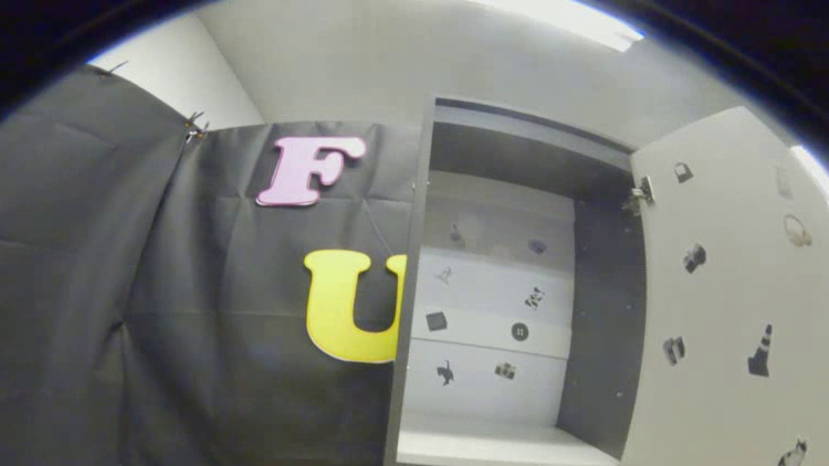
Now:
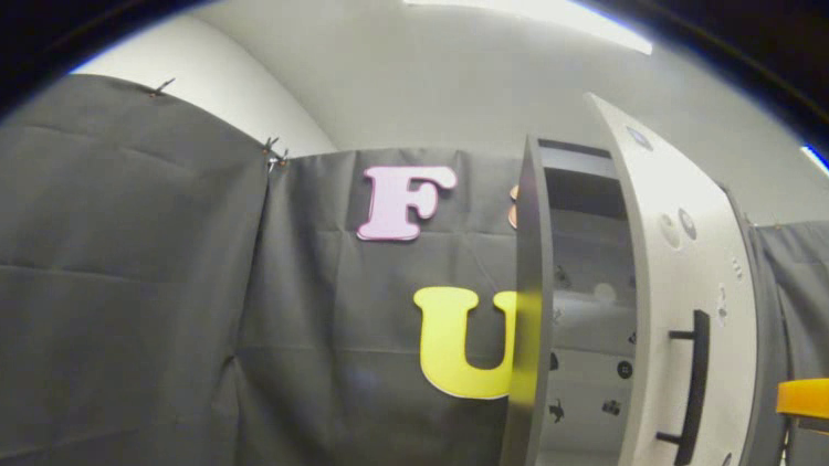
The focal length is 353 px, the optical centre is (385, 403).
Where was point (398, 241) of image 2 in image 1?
[295, 206]
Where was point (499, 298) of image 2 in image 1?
[391, 261]
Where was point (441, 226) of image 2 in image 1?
[341, 193]
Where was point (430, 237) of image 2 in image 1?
[328, 203]
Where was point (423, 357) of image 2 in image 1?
[310, 320]
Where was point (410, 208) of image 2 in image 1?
[314, 175]
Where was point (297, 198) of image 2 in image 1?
[205, 167]
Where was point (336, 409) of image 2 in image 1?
[219, 375]
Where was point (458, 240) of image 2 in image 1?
[357, 205]
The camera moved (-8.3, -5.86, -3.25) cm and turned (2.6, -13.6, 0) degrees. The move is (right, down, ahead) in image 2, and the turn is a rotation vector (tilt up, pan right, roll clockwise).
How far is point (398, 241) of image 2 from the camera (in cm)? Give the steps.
In image 1: (295, 206)
Lens distortion: too large to triangulate
Depth by eye ≈ 92.5 cm
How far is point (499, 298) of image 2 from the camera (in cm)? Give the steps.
In image 1: (391, 261)
Lens distortion: too large to triangulate
Depth by eye ≈ 84.2 cm
